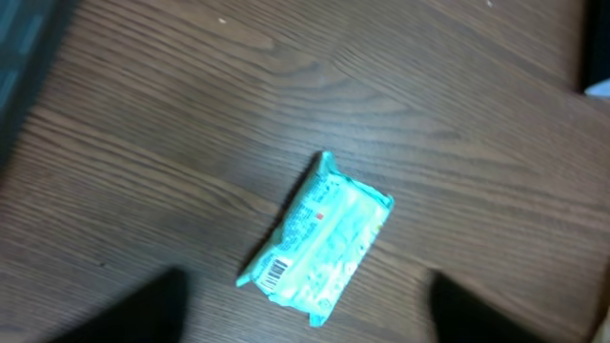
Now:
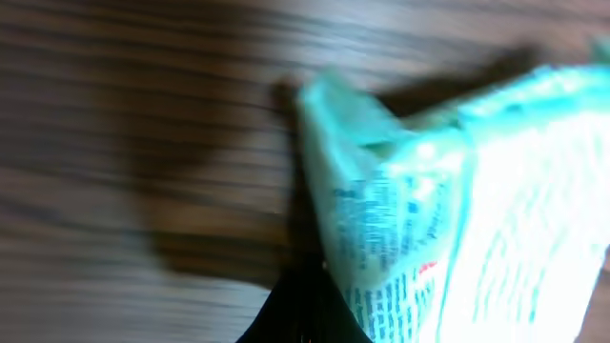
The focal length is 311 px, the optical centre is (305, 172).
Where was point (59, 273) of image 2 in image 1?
[247, 226]
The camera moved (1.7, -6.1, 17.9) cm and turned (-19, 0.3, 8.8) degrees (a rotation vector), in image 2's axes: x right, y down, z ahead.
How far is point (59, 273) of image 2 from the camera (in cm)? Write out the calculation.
In image 1: (247, 226)
Lens distortion: small
Corrected for the turn = (247, 226) rotated by (19, -0.3, -8.8) degrees = (247, 131)
Parallax in x = 247 − 59 = 188 px
Pixels from centre = 247 − 305 = -58 px
Depth = (focal length × move right − pixels from centre × move ahead) / parallax = (311 × 1.7 − (-58) × 17.9) / 188 = (528.7 − (-1038.2)) / 188 = 1566.9 / 188 = 8.3 cm
